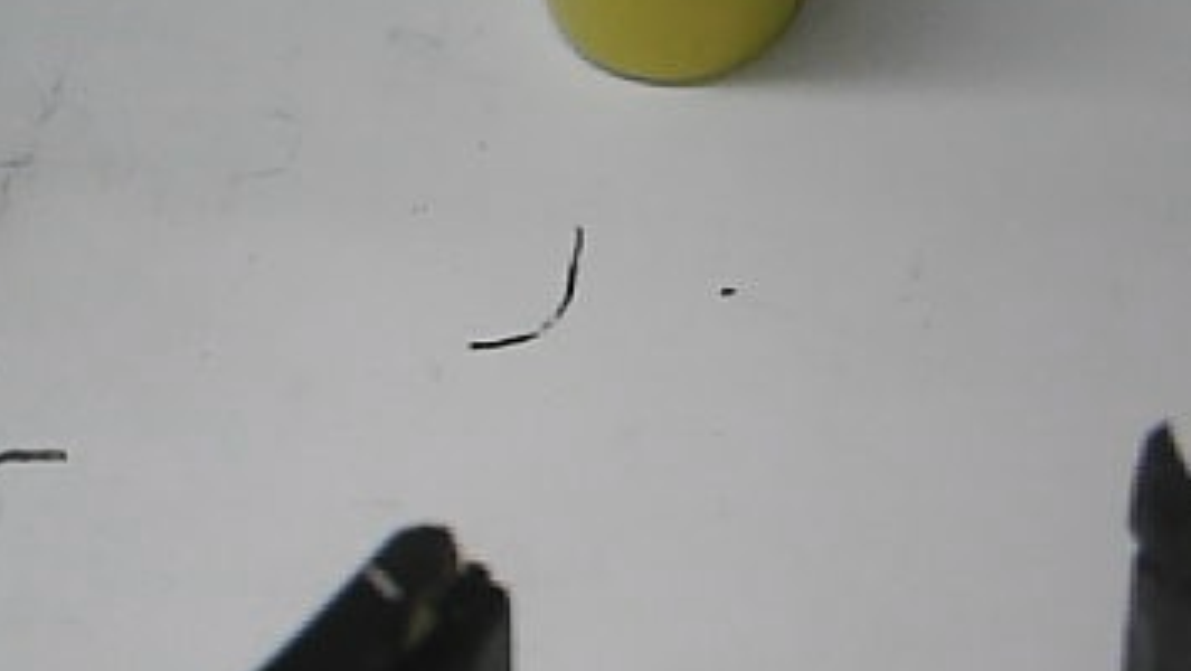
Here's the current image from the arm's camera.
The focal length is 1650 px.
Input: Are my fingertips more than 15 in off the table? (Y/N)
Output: N
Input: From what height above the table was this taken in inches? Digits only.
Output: 12.4
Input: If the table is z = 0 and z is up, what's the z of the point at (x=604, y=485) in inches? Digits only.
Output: 0.0
